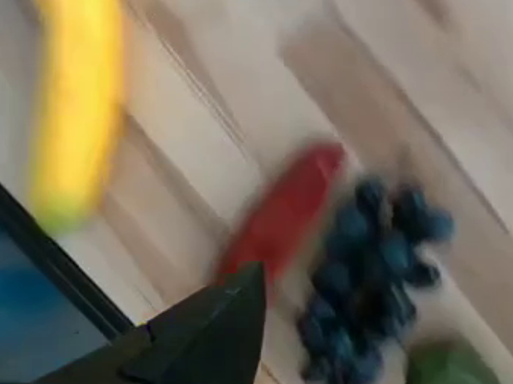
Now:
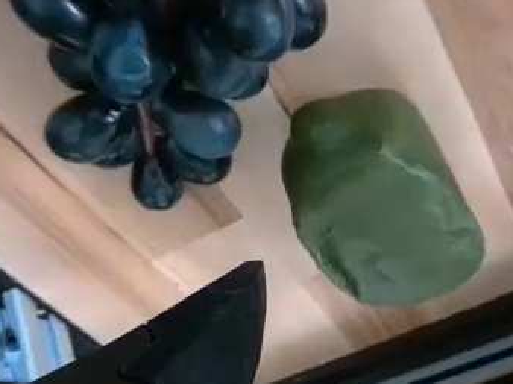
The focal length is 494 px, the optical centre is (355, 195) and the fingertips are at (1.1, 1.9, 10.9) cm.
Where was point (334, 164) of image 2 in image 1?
[430, 378]
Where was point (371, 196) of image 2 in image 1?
out of view
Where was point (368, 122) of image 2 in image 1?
[441, 355]
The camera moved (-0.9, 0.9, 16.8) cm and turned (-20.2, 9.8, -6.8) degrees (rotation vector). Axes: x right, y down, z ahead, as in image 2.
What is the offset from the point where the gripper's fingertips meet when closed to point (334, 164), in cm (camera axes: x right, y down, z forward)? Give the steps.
In image 1: (430, 378)
Lens distortion: small, but there's too little parallax to triangulate reliably
Depth by eye: about 13.2 cm
Right of the camera = (x - centre x) * depth / focal length = (334 - 355) * 13.2 / 494 = -0.6 cm
Down from the camera = (y - centre y) * depth / focal length = (164 - 195) * 13.2 / 494 = -0.8 cm
From the fingertips = (right, down, depth) - fingertips = (-0.6, -0.8, 13.2) - (1.1, 1.9, 10.9) = (-1.7, -2.7, 2.3) cm
Between the fingers? no
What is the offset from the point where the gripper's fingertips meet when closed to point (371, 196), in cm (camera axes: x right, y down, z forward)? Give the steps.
In image 1: out of view, so can't triangulate
Depth by eye: about 13.1 cm
Right of the camera = (x - centre x) * depth / focal length = (371 - 355) * 13.1 / 494 = 0.4 cm
Down from the camera = (y - centre y) * depth / focal length = (196 - 195) * 13.1 / 494 = 0.0 cm
From the fingertips = (right, down, depth) - fingertips = (0.4, 0.0, 13.1) - (1.1, 1.9, 10.9) = (-0.7, -1.9, 2.2) cm
Between the fingers? no
